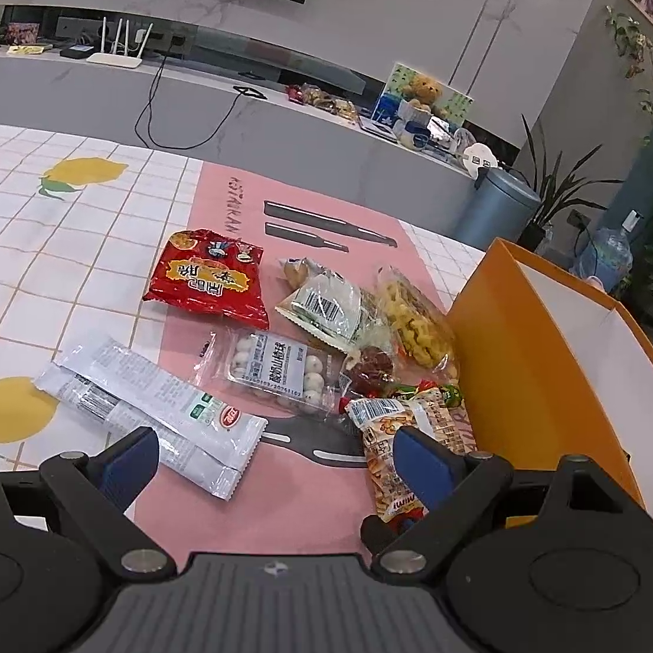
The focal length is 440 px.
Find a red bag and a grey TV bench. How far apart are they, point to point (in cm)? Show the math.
Red bag: pixel (209, 283), depth ≈ 31.6 cm
Grey TV bench: pixel (215, 105), depth ≈ 133.2 cm
Offset across the image ≈ 72.2 cm
Depth offset = 133.2 - 31.6 = 101.6 cm
Distance = sqrt(offset across the image^2 + depth offset^2) = sqrt(72.2^2 + 101.6^2) = 124.6 cm
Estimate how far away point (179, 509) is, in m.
0.213
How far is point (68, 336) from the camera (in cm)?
27.1
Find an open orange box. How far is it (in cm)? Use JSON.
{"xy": [575, 383], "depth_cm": 23.1}
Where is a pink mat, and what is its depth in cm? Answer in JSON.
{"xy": [309, 501], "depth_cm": 24.0}
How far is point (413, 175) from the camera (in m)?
1.516
